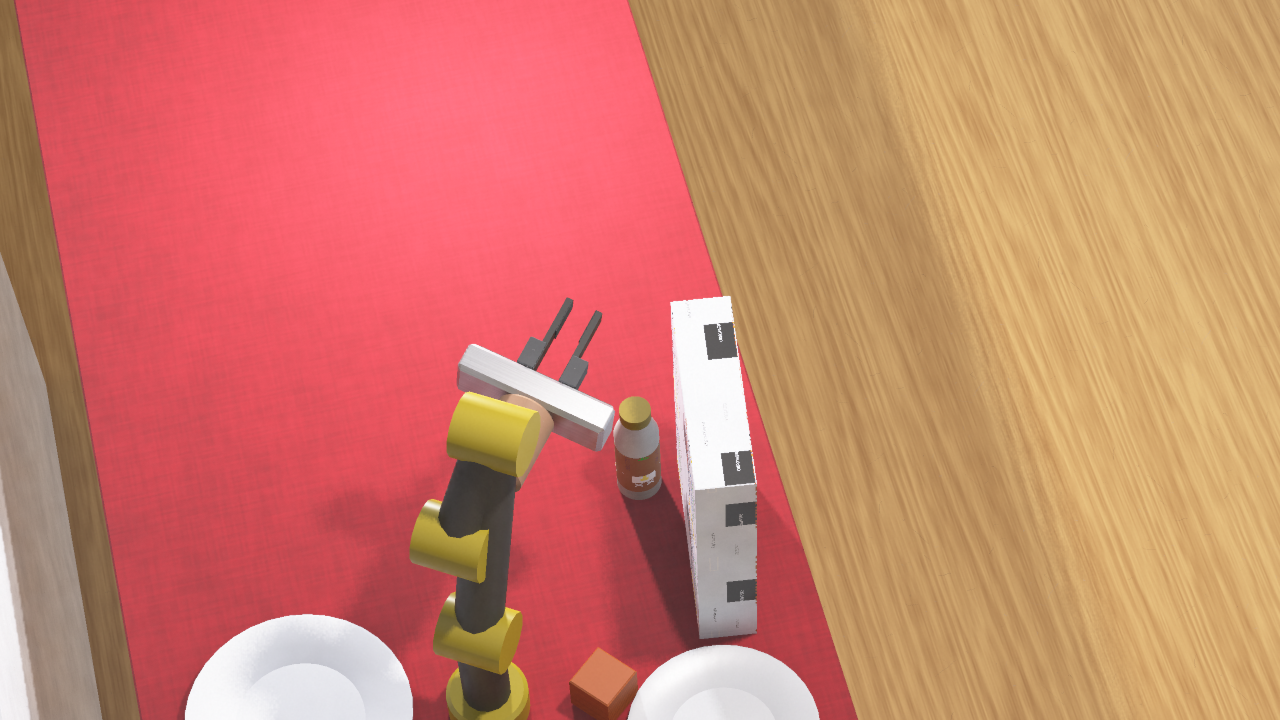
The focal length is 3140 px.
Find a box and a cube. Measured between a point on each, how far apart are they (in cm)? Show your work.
Box: pixel (715, 466), depth ≈ 273.1 cm
Cube: pixel (603, 686), depth ≈ 286.9 cm
Gap across the image ≈ 22.8 cm
Depth gap = 286.9 − 273.1 = 13.8 cm
Distance = √(gap across the image² + depth gap²) = √(22.8² + 13.8²) = 26.7 cm
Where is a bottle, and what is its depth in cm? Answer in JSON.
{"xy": [637, 450], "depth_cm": 295.6}
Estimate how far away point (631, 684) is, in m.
2.883
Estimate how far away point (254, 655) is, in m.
2.936
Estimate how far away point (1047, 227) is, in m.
4.178
